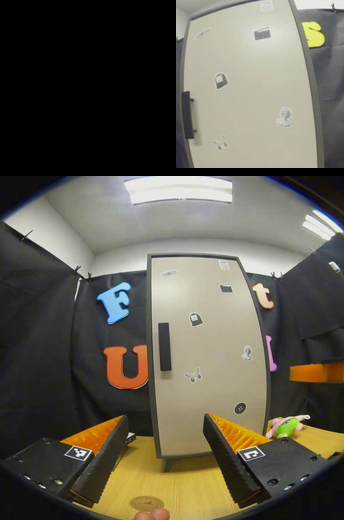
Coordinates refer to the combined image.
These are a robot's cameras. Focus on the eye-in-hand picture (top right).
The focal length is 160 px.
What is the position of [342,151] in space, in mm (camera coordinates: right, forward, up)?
(478, 717, -420)

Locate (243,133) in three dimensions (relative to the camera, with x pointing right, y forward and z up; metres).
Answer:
(-0.042, 0.364, -0.138)

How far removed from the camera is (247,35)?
43.1 cm

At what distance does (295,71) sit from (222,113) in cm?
21.9

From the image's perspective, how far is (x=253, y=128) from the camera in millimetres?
361

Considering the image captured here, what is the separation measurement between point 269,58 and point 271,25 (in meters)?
0.125

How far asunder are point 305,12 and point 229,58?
3.010 feet

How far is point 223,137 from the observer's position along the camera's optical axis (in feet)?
1.231

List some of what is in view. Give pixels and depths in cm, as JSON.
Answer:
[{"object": "cabinet", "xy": [249, 105], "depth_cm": 37.6}]

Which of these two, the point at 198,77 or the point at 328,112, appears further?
the point at 328,112

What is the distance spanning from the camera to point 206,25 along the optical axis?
0.491m

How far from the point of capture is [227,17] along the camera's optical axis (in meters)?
0.474

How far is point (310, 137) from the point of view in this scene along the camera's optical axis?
0.322 m

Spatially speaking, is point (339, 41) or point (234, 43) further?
point (339, 41)

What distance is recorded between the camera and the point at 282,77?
372mm

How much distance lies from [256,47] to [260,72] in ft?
0.268

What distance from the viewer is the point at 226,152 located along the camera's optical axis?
36.4cm
